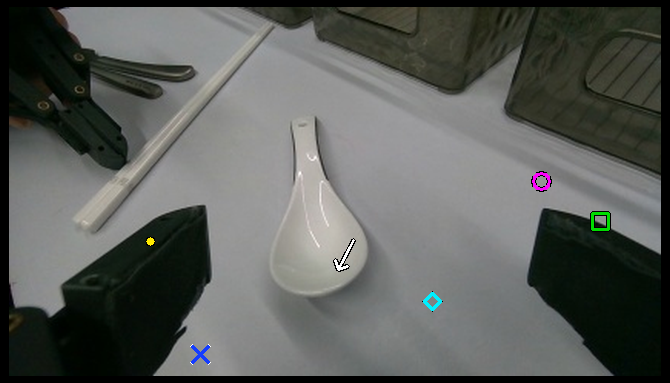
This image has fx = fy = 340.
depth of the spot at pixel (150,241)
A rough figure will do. ~6cm
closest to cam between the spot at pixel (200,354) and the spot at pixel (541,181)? the spot at pixel (200,354)
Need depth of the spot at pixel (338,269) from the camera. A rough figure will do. ~15cm
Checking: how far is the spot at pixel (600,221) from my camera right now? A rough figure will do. ~15cm
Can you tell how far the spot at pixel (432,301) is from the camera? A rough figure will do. ~14cm
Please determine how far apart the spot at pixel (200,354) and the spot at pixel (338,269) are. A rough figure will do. ~7cm
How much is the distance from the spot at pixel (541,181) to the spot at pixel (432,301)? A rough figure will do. ~9cm
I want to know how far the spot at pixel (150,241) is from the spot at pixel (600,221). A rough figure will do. ~18cm
